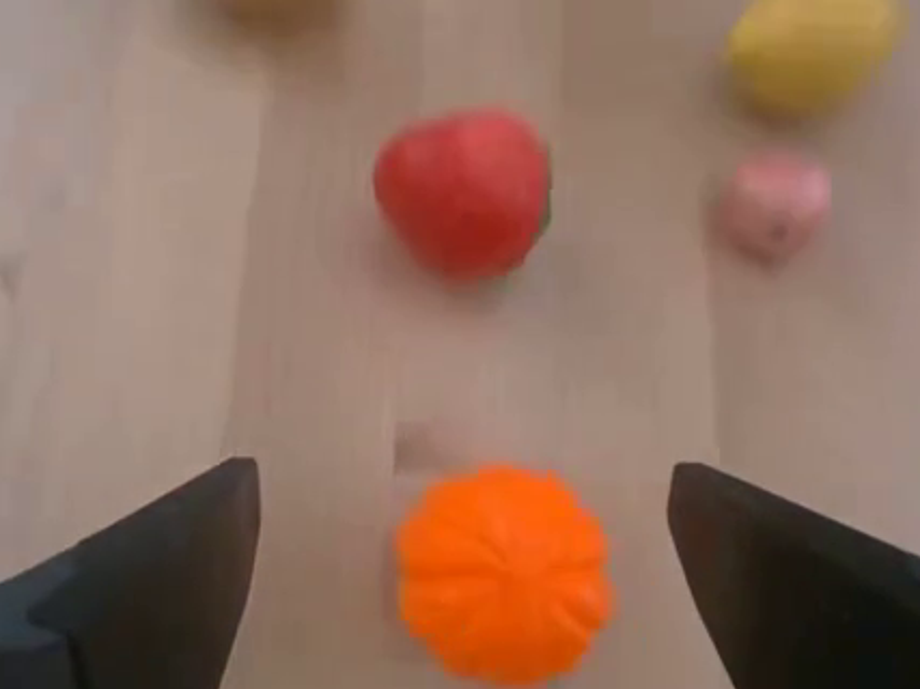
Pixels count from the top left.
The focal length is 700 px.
<question>Drawing a vertical divider line midway between the yellow toy lemon and the orange toy fruit at [498, 541], which side of it is the yellow toy lemon on, left or right?</question>
<answer>right</answer>
<question>If the camera panned right, would the yellow toy lemon's distance from the centre of the view grow?</question>
<answer>no</answer>
<question>Picture a shutter sliding up over the image from the bottom. Which gets covered first: the orange toy fruit at [498, 541] or the yellow toy lemon?</question>
<answer>the orange toy fruit</answer>
<question>Treated as a south-up map, would the orange toy fruit at [498, 541] lie to the north of the yellow toy lemon?</question>
<answer>yes</answer>
